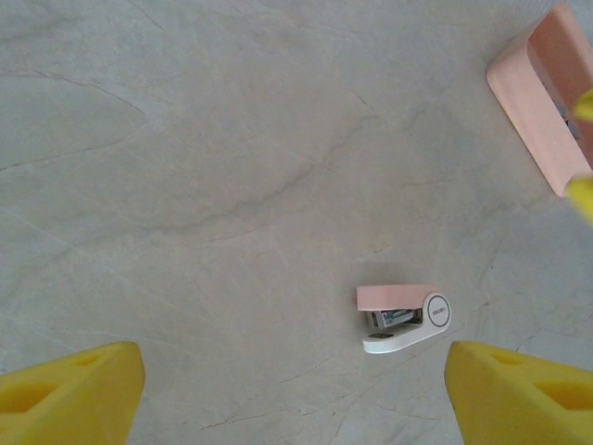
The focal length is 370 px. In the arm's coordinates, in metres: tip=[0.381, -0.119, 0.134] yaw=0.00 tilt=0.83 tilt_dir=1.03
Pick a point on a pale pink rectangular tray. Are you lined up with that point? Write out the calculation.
Pale pink rectangular tray: pixel (542, 103)
Spot straight below the gripper: (185, 335)
Offset right in the image ≈ 0.312 m
Offset up in the image ≈ 0.200 m
Image right, in the arm's axes = (cos(yaw), sin(yaw)) = (cos(0.00), sin(0.00)) = (1.000, 0.000)
Image up, in the arm's axes = (-sin(yaw), cos(yaw)) = (0.000, 1.000)
Move = offset right × image right + offset up × image up = 0.312 × (1.000, 0.000) + 0.200 × (0.000, 1.000) = (0.312, 0.200) m
Target = tip + move = (0.381, -0.119) + (0.312, 0.200) = (0.693, 0.081) m
Distance to move = √(0.312² + 0.200²) = 0.371 m
Lined up (within 0.02 m)? 0.371 ≥ 0.02, so no
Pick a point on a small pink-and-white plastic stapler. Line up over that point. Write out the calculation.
Small pink-and-white plastic stapler: pixel (403, 318)
Spot straight below the gripper: (185, 335)
Offset right in the image ≈ 0.134 m
Offset up in the image ≈ 0.006 m
Image right, in the arm's axes = (cos(yaw), sin(yaw)) = (cos(0.00), sin(0.00)) = (1.000, 0.000)
Image up, in the arm's axes = (-sin(yaw), cos(yaw)) = (0.000, 1.000)
Move = offset right × image right + offset up × image up = 0.134 × (1.000, 0.000) + 0.006 × (0.000, 1.000) = (0.134, 0.006) m
Target = tip + move = (0.381, -0.119) + (0.134, 0.006) = (0.515, -0.113) m
Distance to move = √(0.134² + 0.006²) = 0.134 m
Already lined up (within 0.02 m)? 0.134 ≥ 0.02, so no
